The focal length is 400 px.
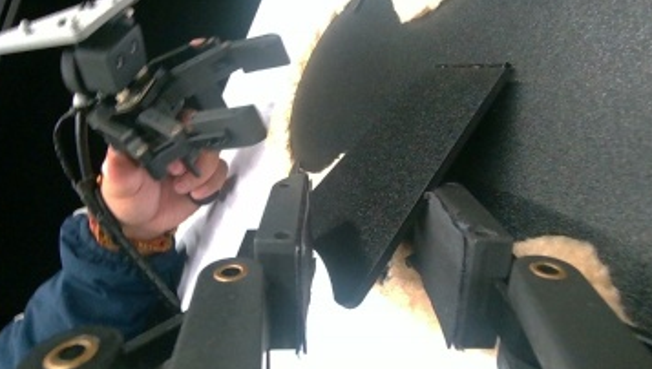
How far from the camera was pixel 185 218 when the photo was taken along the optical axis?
33.1 cm

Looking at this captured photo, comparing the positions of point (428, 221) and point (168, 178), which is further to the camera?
point (168, 178)

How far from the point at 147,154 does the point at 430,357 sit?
18.7 cm

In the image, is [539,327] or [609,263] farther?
[609,263]

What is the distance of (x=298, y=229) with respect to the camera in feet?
0.247

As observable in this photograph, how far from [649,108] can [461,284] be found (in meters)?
0.068

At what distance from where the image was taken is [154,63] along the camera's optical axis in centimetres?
28.3

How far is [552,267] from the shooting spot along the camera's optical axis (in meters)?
0.067

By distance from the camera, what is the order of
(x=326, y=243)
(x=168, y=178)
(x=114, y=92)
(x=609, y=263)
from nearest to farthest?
(x=609, y=263)
(x=326, y=243)
(x=114, y=92)
(x=168, y=178)

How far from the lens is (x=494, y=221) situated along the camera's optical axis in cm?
7.4

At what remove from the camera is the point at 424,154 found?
0.105 m

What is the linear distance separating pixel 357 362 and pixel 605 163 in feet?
0.354

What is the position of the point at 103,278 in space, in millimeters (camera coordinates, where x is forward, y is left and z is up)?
(314, 176, -74)

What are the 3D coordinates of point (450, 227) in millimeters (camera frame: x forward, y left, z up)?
(78, -24, -8)

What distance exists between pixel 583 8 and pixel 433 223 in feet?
0.281

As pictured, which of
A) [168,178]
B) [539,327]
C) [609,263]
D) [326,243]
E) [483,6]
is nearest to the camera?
[539,327]

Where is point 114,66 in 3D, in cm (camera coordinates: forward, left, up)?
(24.7, 13.2, 7.3)

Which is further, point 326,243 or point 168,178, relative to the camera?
point 168,178

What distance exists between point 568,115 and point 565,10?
3.7cm

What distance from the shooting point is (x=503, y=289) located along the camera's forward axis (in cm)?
6.9

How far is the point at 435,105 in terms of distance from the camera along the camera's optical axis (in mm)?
124

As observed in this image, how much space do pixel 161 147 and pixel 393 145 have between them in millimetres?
158

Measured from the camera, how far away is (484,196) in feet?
0.354
